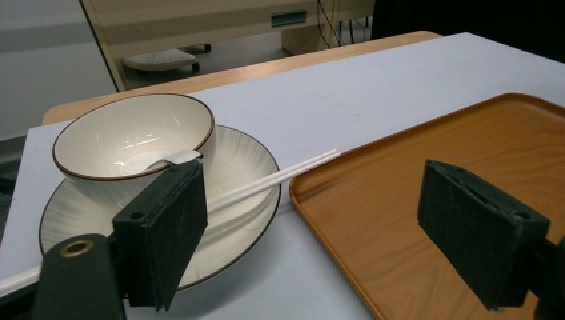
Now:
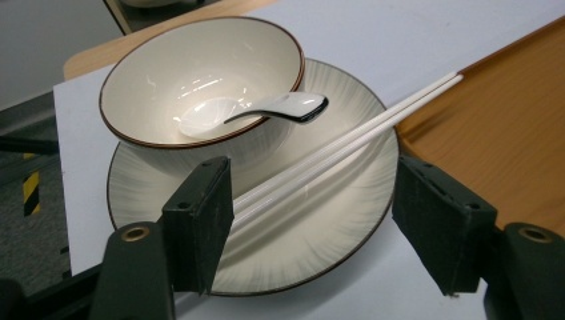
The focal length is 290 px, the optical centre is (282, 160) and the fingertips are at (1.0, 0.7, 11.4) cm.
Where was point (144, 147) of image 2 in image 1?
[84, 179]
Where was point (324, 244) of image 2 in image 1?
[207, 269]
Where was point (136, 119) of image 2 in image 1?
[83, 161]
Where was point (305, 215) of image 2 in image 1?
[202, 247]
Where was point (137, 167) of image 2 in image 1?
[75, 197]
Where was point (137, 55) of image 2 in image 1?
[94, 114]
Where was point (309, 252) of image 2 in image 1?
[194, 274]
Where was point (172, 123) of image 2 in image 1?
[114, 166]
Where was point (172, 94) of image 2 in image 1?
[118, 145]
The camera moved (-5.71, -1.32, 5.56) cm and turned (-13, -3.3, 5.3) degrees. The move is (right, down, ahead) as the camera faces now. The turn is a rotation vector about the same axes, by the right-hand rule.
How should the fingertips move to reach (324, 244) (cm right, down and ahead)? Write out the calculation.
Match in image 1: (207, 269)
Lens distortion: small
Without the rotation = (207, 269) rotated by (13, 3.3, -5.3) degrees = (235, 203)
Disparity in x = 235 - 324 = -89 px
Pixels from centre = 235 - 282 = -47 px
Depth = (focal length · move right - pixels from centre · move ahead) / disparity = (290 · (-5.71) - (-47) · 5.56) / (-89) = (-1655.9 - (-261.32)) / (-89) = -1394.58 / (-89) = 15.7 cm
Right of the camera = (x - centre x) · depth / focal length = (324 - 282) · 15.7 / 290 = 2.3 cm
Down from the camera = (y - centre y) · depth / focal length = (244 - 160) · 15.7 / 290 = 4.5 cm
Offset = (right, down, depth) - fingertips = (2.3, 4.5, 15.7) - (1.0, 0.7, 11.4) = (1.3, 3.8, 4.3) cm
If I closed now, would that point be between the fingertips? no
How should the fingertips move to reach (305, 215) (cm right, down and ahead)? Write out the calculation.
Match in image 1: (202, 247)
Lens distortion: small
Without the rotation = (202, 247) rotated by (13, 3.3, -5.3) degrees = (228, 184)
Disparity in x = 228 - 305 = -77 px
Pixels from centre = 228 - 282 = -54 px
Depth = (focal length · move right - pixels from centre · move ahead) / disparity = (290 · (-5.71) - (-54) · 5.56) / (-77) = (-1655.9 - (-300.24)) / (-77) = -1355.66 / (-77) = 17.6 cm
Right of the camera = (x - centre x) · depth / focal length = (305 - 282) · 17.6 / 290 = 1.4 cm
Down from the camera = (y - centre y) · depth / focal length = (215 - 160) · 17.6 / 290 = 3.3 cm
Offset = (right, down, depth) - fingertips = (1.4, 3.3, 17.6) - (1.0, 0.7, 11.4) = (0.4, 2.6, 6.2) cm
If I closed now, would that point be between the fingertips? no
